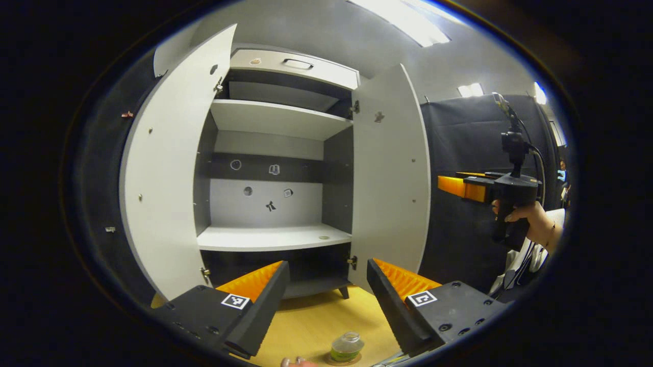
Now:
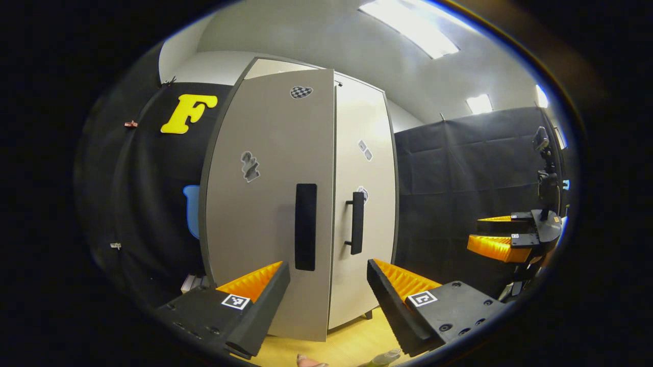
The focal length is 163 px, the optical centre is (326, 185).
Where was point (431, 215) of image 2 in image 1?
hidden
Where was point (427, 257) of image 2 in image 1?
hidden
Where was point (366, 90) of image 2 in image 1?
[338, 70]
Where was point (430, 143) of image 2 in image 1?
hidden
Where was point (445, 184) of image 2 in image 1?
hidden
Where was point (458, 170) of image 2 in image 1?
[442, 150]
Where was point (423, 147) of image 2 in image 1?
hidden
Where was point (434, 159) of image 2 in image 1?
hidden
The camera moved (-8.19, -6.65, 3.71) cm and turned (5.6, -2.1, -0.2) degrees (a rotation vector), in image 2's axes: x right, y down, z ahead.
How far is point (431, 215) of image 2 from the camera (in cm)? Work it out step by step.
Same point in image 1: hidden, so can't triangulate
Depth by eye ≈ 97.4 cm
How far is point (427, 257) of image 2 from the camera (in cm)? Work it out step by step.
Same point in image 1: hidden, so can't triangulate
Depth by eye ≈ 92.0 cm
